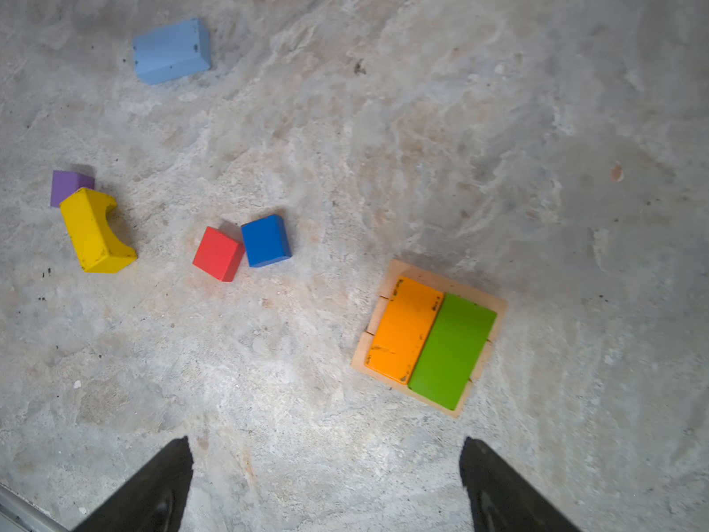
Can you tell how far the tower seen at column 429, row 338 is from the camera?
The depth is 18.2cm.

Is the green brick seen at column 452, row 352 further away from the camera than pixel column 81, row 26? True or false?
false

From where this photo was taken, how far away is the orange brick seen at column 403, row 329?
Around 18.5cm.

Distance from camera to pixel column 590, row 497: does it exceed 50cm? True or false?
false

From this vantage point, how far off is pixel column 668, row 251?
Estimated at 19.7cm.

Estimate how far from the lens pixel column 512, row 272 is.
20.7cm or so.

